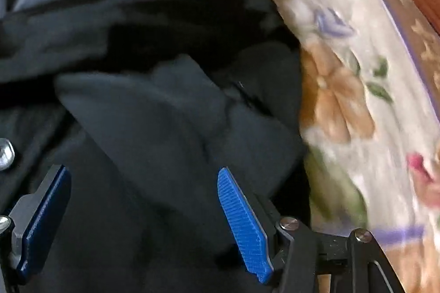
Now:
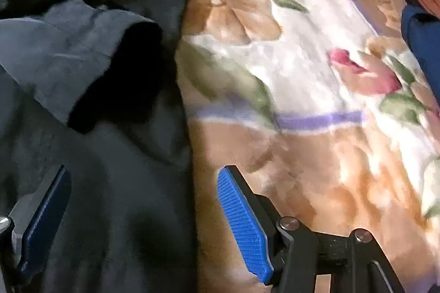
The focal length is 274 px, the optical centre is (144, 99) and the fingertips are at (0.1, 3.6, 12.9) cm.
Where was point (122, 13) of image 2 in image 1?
[274, 127]
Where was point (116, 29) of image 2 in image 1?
[275, 156]
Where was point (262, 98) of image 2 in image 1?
[362, 216]
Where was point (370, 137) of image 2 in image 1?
[426, 253]
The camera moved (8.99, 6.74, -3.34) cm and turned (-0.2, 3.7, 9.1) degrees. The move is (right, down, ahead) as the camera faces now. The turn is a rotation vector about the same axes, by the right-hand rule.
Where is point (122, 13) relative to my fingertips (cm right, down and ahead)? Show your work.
Same point in image 1: (274, 127)
Lens distortion: too large to triangulate
Estimated depth ≈ 19.1 cm
Right of the camera ≈ -1.6 cm
Down from the camera ≈ -6.2 cm
From the fingertips = (right, down, depth) - fingertips = (-1.6, -6.2, 19.1) - (0.1, 3.6, 12.9) = (-1.7, -9.8, 6.2) cm
Between the fingers? no
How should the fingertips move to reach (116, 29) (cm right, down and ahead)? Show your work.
Same point in image 1: (275, 156)
Lens distortion: too large to triangulate
Estimated depth ≈ 18.2 cm
Right of the camera ≈ -1.9 cm
Down from the camera ≈ -4.8 cm
From the fingertips = (right, down, depth) - fingertips = (-1.9, -4.8, 18.2) - (0.1, 3.6, 12.9) = (-2.0, -8.4, 5.3) cm
Between the fingers? no
